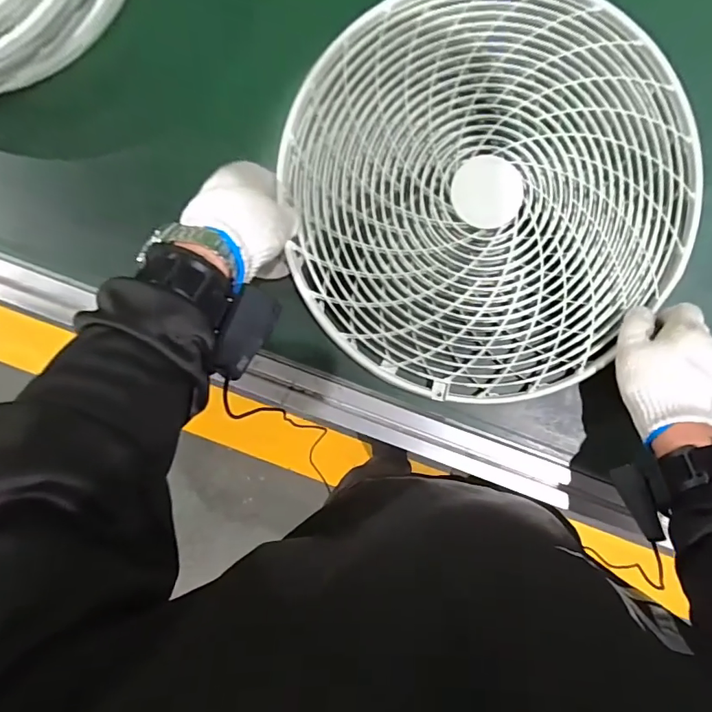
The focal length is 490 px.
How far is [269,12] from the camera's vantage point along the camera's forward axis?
0.612 meters

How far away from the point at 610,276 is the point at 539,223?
0.289ft

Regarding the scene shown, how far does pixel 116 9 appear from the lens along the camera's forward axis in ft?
1.881

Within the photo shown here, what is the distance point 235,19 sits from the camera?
23.91 inches

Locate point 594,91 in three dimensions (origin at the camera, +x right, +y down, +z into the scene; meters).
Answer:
(0.232, -0.250, 0.486)

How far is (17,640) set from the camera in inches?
7.27

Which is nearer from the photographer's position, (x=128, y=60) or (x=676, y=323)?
(x=676, y=323)

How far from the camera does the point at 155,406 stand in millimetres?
325

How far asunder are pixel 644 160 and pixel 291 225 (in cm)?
34.7

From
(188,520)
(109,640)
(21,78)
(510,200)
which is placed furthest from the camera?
(188,520)

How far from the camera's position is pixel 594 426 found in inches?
18.41

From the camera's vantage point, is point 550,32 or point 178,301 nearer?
point 178,301

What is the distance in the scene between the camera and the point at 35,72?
22.06 inches

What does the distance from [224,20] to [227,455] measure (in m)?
1.028

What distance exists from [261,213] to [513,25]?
310 millimetres

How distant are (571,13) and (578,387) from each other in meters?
0.356

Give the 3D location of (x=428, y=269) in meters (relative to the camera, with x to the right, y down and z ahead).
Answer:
(0.075, -0.082, 0.495)

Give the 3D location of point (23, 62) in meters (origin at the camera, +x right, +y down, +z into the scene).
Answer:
(-0.306, -0.267, 0.539)

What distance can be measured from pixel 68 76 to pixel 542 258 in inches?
20.54

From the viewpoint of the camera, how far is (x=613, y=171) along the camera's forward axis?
0.481 meters

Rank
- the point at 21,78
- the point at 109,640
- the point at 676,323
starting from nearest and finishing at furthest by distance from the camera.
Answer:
1. the point at 109,640
2. the point at 676,323
3. the point at 21,78

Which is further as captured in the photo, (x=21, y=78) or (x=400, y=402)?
(x=21, y=78)

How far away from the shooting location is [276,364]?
53.4cm
